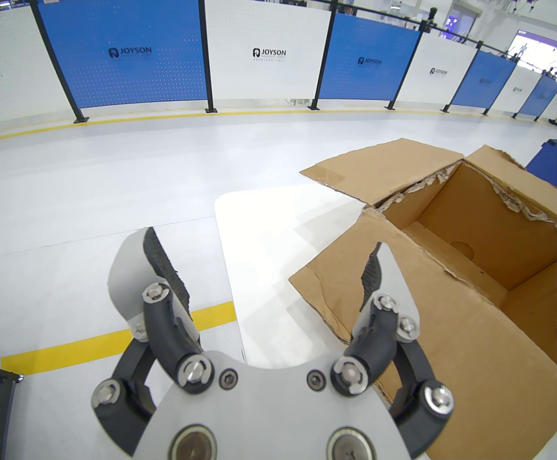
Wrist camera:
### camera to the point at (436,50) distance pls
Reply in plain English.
In this image, the depth of the point at (436,50) is roughly 116.2 in.

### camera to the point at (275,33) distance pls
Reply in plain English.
In this image, the depth of the point at (275,33) is roughly 85.9 in.

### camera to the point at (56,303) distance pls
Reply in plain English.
In this image, the depth of the point at (56,303) is roughly 35.3 in.

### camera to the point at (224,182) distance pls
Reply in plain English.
In this image, the depth of the point at (224,182) is roughly 61.9 in.

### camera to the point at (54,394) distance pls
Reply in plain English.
In this image, the depth of the point at (54,394) is roughly 27.2 in.

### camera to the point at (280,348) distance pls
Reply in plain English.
In this image, the depth of the point at (280,348) is roughly 10.2 in.

